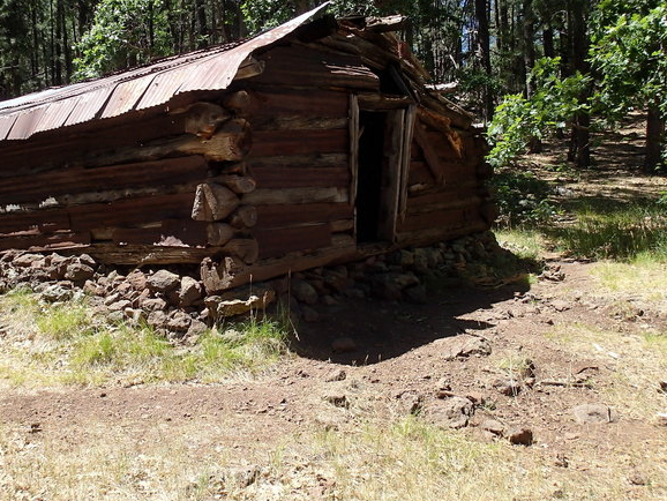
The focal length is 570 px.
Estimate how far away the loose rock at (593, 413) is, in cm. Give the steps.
Endpoints: (572, 416), (615, 414)
Physical size ≈ 29.9 cm
Apparent size = √((615 − 572)² + (416 − 414)²) = 43 px
Distance = focal length × physical size ÷ apparent size = 570 × 29.9 ÷ 43 = 396.3 cm
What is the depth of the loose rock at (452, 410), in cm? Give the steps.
Endpoints: (424, 412), (474, 412)
Physical size ≈ 35.3 cm
Apparent size = 474 − 424 = 50 px
Distance = focal length × physical size ÷ apparent size = 570 × 35.3 ÷ 50 = 402.4 cm
